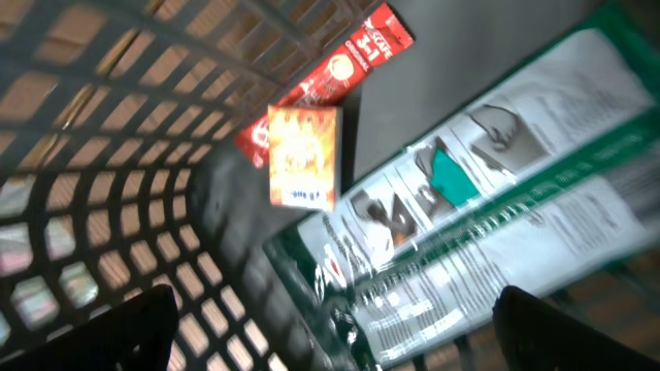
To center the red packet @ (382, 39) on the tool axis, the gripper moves 1.4 inches right and 2.4 inches up.
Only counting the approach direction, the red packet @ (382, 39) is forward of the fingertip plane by 7.4 inches.
